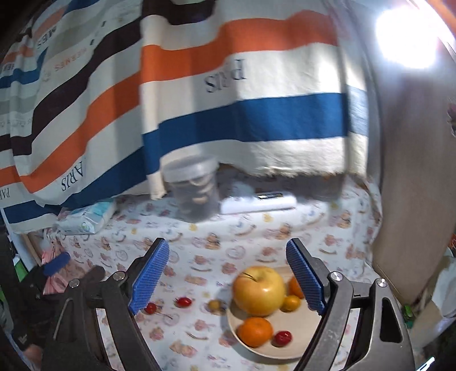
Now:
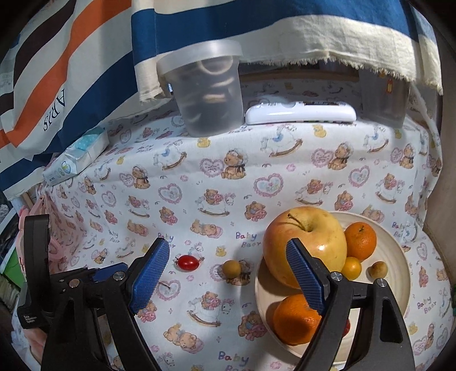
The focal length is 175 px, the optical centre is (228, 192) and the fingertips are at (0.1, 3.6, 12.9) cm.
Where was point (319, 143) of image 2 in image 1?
[267, 225]
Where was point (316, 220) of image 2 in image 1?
[262, 274]
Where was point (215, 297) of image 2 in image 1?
[203, 323]
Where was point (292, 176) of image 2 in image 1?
[251, 246]
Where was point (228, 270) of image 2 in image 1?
[211, 306]
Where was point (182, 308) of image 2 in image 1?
[182, 330]
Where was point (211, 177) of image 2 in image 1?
[198, 248]
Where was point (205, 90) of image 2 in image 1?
[193, 194]
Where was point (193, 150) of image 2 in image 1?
[186, 231]
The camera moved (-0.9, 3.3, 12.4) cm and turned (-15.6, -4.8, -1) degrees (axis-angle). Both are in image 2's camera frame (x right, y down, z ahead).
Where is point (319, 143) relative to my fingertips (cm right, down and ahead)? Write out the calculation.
In image 1: (267, 225)
Lens distortion: too large to triangulate
Estimated depth: about 17.1 cm
Right of the camera: about 10.2 cm
Down from the camera: about -5.5 cm
Offset = (right, down, depth) - fingertips = (10.2, -5.5, 17.1) - (0.1, 3.6, 12.9) = (10.1, -9.1, 4.2) cm
If I closed now, would that point be between the fingertips? no
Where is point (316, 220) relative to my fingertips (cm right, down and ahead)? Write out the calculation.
In image 1: (262, 274)
Lens distortion: too large to triangulate
Estimated depth: about 15.1 cm
Right of the camera: about 8.5 cm
Down from the camera: about 2.7 cm
Offset = (right, down, depth) - fingertips = (8.5, 2.7, 15.1) - (0.1, 3.6, 12.9) = (8.4, -0.9, 2.2) cm
If I closed now, would that point be between the fingertips? no
